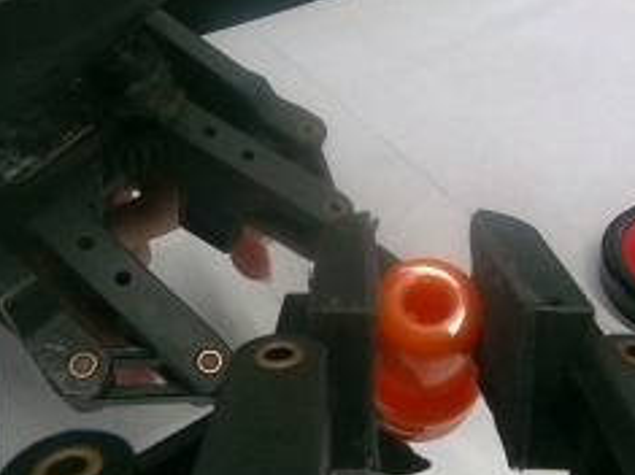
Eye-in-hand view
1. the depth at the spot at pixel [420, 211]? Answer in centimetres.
26.4 cm
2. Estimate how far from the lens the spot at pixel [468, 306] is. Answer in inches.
3.6 in
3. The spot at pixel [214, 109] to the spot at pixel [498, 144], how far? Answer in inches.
7.3 in
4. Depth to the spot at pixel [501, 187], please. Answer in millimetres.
265 mm
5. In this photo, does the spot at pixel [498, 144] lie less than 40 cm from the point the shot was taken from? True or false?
true
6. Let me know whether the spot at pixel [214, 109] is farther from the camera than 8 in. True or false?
false
